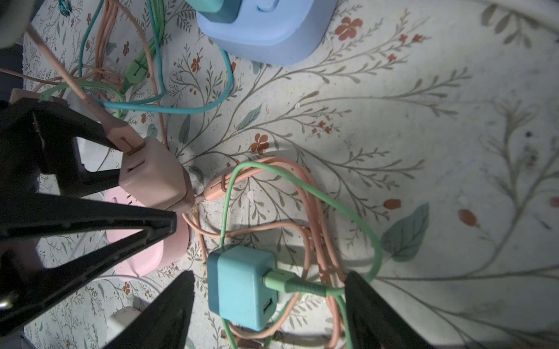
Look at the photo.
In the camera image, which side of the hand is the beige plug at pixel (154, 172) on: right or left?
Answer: left
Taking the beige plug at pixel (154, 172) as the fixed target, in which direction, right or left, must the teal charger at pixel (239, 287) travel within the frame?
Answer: left
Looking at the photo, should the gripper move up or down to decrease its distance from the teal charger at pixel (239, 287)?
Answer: down
